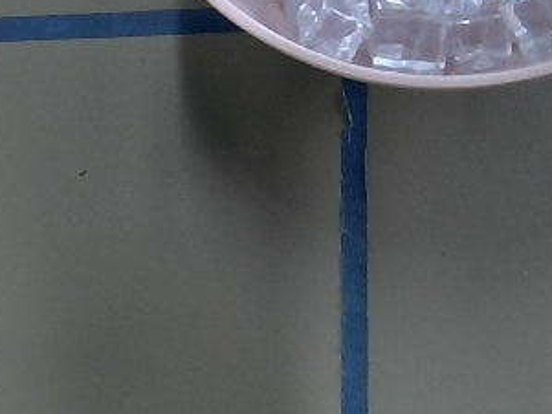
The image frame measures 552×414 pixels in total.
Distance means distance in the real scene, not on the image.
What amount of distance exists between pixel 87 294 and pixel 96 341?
0.020 metres

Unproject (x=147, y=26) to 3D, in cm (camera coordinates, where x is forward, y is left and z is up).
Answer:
(34.6, 5.2, 7.3)

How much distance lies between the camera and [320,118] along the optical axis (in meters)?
0.337

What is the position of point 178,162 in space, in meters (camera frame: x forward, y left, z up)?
(0.342, 0.039, 0.018)

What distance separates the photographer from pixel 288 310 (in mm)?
334

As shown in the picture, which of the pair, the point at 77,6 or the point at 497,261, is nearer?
the point at 497,261

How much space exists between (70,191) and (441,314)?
15.6 cm

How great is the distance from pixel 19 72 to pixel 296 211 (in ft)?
0.423

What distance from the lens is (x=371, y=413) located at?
1.081 feet

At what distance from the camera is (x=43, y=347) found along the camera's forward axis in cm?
34.3

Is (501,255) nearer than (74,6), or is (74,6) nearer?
(501,255)

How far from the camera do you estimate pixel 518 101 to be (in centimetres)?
33.0

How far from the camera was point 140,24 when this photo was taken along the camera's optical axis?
1.135ft

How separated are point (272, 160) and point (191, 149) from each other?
0.108ft

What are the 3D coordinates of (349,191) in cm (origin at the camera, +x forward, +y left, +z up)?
(33.4, -2.9, 0.6)

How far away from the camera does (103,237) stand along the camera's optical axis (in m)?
0.343

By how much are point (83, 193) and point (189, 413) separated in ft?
0.326

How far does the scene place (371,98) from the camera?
336mm

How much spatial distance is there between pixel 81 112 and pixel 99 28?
3.5cm

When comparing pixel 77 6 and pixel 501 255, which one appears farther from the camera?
pixel 77 6

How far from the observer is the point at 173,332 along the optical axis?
13.32 inches
